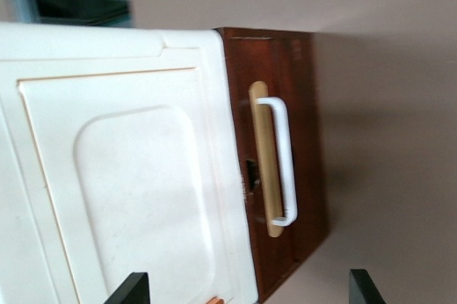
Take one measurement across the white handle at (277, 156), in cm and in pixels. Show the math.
Real span: about 16.9 cm
Edges: (270, 97), (287, 225)
Span in the image = sqrt((287 - 270)^2 + (225 - 97)^2) = 129 px
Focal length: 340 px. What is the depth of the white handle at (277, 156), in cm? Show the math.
Depth = focal length * real span / span in the image = 340 * 16.9 / 129 = 44.5 cm
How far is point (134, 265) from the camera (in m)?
0.301
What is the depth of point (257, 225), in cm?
43.5
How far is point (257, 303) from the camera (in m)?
0.444
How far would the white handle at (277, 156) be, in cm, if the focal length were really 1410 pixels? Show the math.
Depth = focal length * real span / span in the image = 1410 * 16.9 / 129 = 184.7 cm
